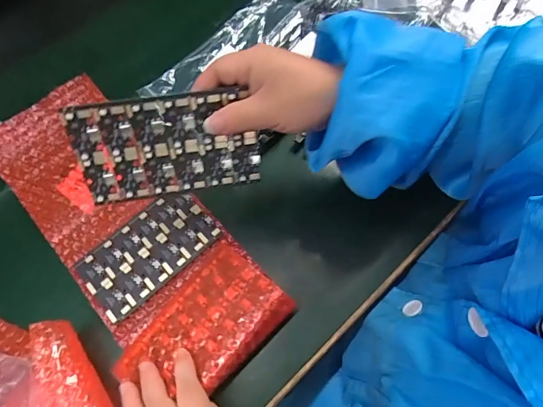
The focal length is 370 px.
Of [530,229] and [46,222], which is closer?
[530,229]

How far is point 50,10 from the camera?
606 mm

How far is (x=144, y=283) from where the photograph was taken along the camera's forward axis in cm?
36.6

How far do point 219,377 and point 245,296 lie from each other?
2.70 inches

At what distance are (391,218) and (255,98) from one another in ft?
0.76

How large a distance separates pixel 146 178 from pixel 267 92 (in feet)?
0.38

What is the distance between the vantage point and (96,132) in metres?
0.27

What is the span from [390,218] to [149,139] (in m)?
0.27

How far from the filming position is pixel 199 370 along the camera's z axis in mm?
303

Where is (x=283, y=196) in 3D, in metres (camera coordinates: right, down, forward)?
(0.014, -0.008, 0.424)

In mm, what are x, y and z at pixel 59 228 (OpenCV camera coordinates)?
(-223, 26, 392)

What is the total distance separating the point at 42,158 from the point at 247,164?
0.27m

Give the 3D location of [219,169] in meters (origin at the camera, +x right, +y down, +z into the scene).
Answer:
(-0.041, -0.027, 0.296)

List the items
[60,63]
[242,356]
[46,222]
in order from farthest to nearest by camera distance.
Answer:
1. [60,63]
2. [46,222]
3. [242,356]

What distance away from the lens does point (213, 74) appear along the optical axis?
0.856 feet

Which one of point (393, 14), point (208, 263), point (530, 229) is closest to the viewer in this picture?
point (530, 229)

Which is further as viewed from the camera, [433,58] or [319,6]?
[319,6]

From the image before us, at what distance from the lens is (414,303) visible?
353 millimetres

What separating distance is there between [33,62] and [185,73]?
0.34 metres

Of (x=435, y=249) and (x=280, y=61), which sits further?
(x=435, y=249)

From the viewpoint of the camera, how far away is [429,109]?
243 mm

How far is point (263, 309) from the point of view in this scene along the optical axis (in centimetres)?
32.4

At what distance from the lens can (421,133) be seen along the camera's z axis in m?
0.25
